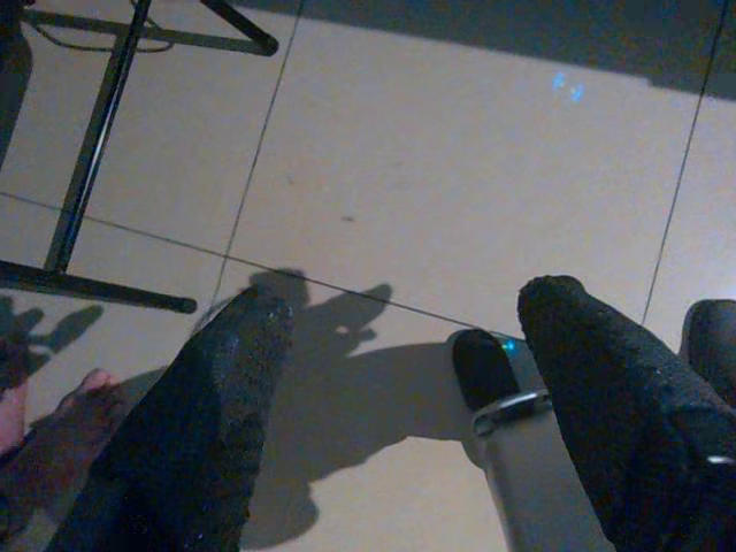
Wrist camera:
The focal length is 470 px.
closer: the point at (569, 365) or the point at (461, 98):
the point at (569, 365)
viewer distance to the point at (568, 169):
611 mm
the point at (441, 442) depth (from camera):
618 mm
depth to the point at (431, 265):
633 mm
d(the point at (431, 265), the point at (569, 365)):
552 mm
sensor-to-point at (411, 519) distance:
622 mm
